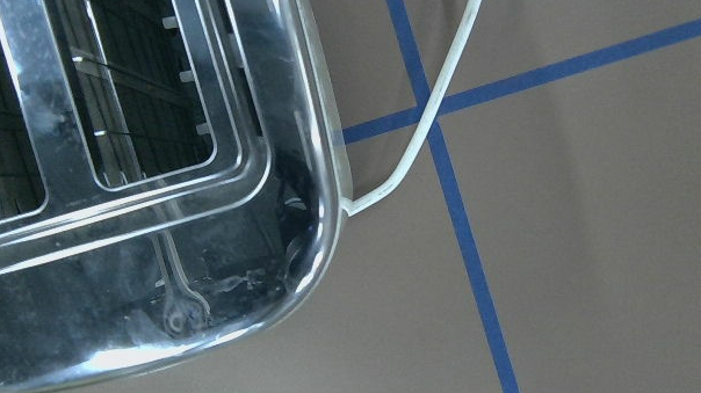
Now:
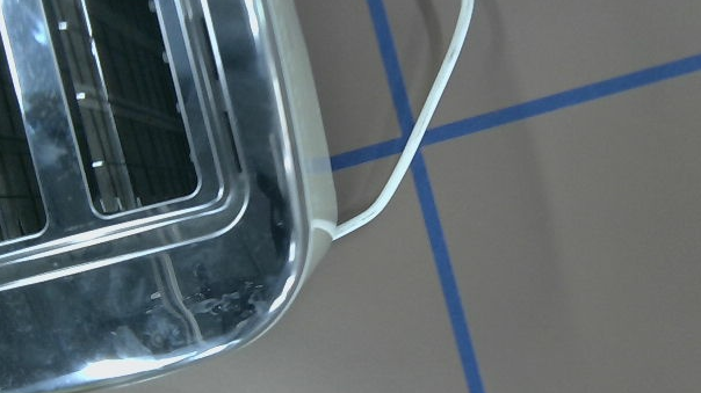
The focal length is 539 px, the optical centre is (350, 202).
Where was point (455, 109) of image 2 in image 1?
[473, 75]
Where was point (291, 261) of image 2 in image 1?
moved
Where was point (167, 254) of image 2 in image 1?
[182, 228]
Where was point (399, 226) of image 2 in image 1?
[417, 200]
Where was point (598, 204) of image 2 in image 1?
[626, 170]
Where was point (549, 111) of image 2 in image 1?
[572, 74]
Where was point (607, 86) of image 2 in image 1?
[633, 45]
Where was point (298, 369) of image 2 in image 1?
[316, 353]
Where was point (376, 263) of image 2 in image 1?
[394, 240]
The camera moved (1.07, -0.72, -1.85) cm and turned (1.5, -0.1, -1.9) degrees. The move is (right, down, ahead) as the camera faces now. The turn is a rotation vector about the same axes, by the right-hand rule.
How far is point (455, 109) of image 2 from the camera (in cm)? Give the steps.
Same point in image 1: (473, 75)
Lens distortion: small
Without the rotation = (473, 75) rotated by (-1.5, 0.1, 1.9) degrees = (477, 94)
Disparity in x = 477 − 455 = 22 px
Pixels from centre = 477 − 350 = 127 px
Depth = (focal length × move right − pixels from centre × move ahead) / disparity = (539 × 1.07 − 127 × (-1.85)) / 22 = (576.73 − (-234.95)) / 22 = 811.68 / 22 = 36.9 cm
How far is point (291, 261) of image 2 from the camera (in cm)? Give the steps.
Same point in image 1: it moved, so can't triangulate
Depth by eye ≈ 18.8 cm
